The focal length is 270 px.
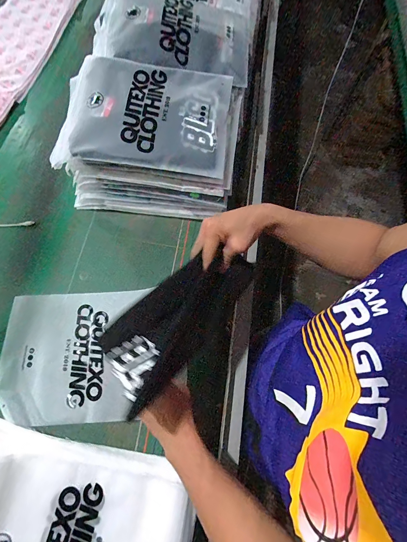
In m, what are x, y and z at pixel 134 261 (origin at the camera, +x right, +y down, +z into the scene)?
(-0.160, -0.021, 0.621)

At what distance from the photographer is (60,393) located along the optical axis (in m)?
0.51

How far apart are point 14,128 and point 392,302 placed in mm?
984

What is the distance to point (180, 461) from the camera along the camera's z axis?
1.251 feet

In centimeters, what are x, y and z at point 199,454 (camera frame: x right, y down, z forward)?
(-0.6, 26.4, 38.4)

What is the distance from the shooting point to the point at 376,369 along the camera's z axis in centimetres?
24.8

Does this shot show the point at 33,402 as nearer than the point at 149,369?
No

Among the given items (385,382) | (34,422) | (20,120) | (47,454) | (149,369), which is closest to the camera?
(385,382)

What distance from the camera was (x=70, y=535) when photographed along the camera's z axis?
41.7 centimetres

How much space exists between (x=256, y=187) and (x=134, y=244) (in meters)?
0.36

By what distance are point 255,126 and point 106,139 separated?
40.8 cm

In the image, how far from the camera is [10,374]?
521 millimetres

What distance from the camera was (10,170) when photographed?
72.0cm

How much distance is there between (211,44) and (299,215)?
46.6cm

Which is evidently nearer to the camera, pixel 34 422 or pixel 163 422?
pixel 163 422

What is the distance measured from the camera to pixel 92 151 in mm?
507

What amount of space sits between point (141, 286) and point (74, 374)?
218mm

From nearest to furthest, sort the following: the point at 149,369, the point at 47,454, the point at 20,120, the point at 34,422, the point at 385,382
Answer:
the point at 385,382, the point at 149,369, the point at 47,454, the point at 34,422, the point at 20,120

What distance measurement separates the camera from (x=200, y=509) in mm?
348

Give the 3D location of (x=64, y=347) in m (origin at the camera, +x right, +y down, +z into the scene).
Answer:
(-0.283, 0.156, 0.544)

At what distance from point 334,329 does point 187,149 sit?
1.336ft

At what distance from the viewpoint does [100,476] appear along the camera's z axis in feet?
1.45

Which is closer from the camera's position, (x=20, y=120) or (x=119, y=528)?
(x=119, y=528)
